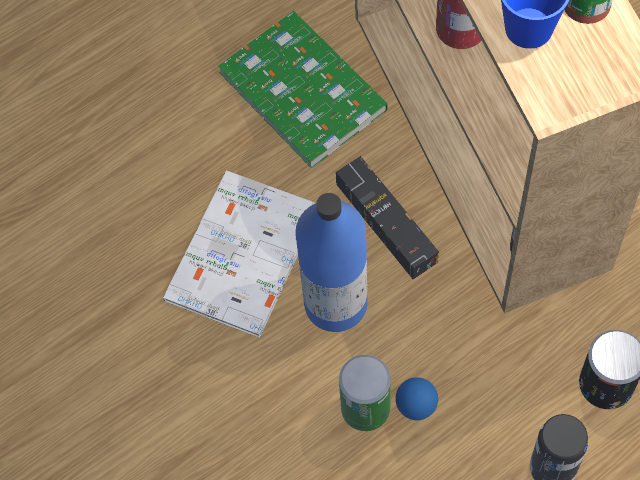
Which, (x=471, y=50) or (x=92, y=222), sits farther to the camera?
(x=92, y=222)

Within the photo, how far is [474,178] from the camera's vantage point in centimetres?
216.2

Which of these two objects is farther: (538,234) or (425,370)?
(425,370)

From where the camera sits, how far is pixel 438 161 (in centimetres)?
217.5

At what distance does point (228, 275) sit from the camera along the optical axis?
2.109 m

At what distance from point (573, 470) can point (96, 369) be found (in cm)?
65.5

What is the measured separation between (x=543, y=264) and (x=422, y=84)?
38.9 cm

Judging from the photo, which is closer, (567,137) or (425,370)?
(567,137)

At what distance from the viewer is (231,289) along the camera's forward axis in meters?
2.100

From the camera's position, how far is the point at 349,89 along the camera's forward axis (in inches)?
87.33

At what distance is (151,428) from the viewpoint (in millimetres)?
2034

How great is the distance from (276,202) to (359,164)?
13.0 cm

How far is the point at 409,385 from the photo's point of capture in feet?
6.530

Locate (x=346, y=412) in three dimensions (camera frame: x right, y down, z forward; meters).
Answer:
(0.035, 0.225, 1.980)

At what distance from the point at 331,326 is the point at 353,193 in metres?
0.195

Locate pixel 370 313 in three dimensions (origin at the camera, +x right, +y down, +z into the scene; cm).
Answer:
(7.0, 10.1, 209.2)

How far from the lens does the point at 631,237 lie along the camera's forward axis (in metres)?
2.125
